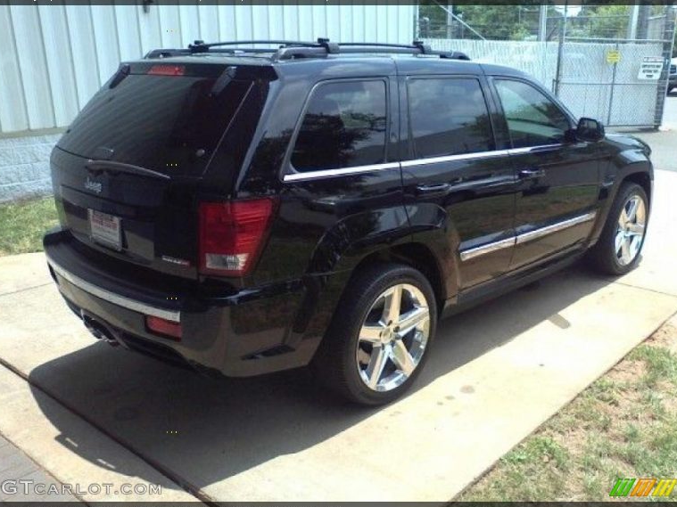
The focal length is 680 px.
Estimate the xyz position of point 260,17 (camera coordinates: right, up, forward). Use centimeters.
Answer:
(-105, 317, 913)

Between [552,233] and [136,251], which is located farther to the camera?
[552,233]

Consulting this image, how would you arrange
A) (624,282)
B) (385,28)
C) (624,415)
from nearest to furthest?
(624,415) < (624,282) < (385,28)

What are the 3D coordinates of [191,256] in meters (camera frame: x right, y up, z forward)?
(-0.62, -0.01, 2.89)

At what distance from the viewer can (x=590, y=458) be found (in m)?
3.16

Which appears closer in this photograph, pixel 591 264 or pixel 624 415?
pixel 624 415

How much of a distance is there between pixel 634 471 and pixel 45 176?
6.89m

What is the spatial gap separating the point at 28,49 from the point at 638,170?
20.5ft

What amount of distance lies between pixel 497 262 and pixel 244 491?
2.09 meters

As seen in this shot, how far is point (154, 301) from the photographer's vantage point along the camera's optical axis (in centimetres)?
298

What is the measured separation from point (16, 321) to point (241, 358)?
2.43 m

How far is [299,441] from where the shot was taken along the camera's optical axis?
3329mm

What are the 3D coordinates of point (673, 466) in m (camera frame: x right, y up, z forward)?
(1.54, -0.98, 3.10)

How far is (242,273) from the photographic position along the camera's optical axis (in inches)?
113

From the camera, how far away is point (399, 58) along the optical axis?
371 cm

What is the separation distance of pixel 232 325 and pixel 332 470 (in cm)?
83

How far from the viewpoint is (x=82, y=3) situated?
298 inches

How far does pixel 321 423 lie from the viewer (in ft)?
11.4

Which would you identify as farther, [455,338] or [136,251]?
[455,338]

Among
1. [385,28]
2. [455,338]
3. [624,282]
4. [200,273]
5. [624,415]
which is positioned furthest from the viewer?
[385,28]

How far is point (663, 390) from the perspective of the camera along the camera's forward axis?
3.77 meters

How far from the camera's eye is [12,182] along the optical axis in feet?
24.6

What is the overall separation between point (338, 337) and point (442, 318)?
3.10ft
